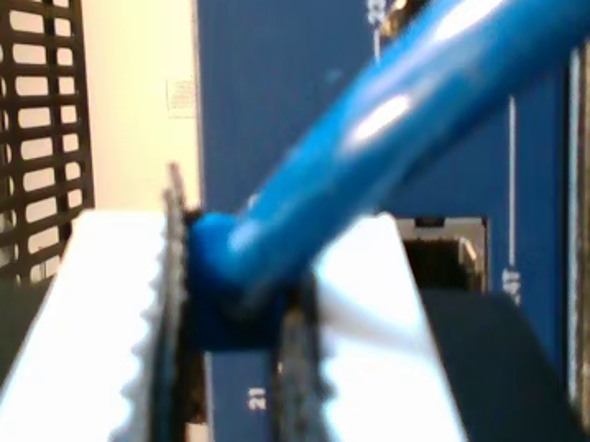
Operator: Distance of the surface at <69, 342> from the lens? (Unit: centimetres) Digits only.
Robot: 8.3
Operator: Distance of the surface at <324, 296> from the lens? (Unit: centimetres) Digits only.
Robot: 9.2
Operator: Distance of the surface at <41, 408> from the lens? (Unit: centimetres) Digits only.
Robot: 7.4
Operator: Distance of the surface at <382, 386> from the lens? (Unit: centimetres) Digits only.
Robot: 7.8
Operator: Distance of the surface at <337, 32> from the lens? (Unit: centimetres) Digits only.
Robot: 12.2
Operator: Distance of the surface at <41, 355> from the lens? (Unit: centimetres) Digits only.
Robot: 8.1
